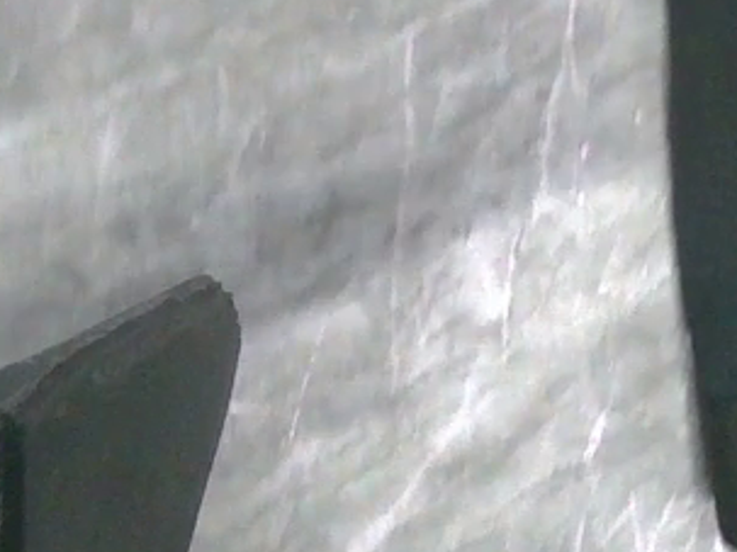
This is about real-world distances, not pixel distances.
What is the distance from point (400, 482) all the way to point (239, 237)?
2.36 inches

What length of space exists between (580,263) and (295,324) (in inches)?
2.29

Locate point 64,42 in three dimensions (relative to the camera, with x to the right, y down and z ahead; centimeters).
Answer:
(-4.3, -3.4, 15.9)

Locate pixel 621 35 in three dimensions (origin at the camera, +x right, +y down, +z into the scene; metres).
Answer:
(0.048, -0.046, 0.194)

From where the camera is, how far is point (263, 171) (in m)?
0.177

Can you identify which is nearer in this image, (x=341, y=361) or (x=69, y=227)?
(x=69, y=227)

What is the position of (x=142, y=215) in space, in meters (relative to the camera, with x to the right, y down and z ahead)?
(-0.034, -0.010, 0.172)

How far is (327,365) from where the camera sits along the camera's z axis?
0.193m

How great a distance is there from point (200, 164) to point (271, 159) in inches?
0.45

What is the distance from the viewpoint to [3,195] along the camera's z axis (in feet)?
0.538

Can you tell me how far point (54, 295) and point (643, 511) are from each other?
5.33 inches

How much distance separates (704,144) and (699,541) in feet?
0.321

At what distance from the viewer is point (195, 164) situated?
172 mm

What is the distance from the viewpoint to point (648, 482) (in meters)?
0.233

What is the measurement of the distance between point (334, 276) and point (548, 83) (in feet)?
0.173

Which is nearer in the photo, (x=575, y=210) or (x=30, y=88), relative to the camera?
(x=30, y=88)

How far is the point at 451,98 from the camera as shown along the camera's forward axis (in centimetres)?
18.5

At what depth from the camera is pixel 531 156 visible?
0.639 ft

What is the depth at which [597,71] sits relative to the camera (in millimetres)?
194

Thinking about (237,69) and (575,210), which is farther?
(575,210)

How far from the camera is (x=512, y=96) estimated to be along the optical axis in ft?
0.621
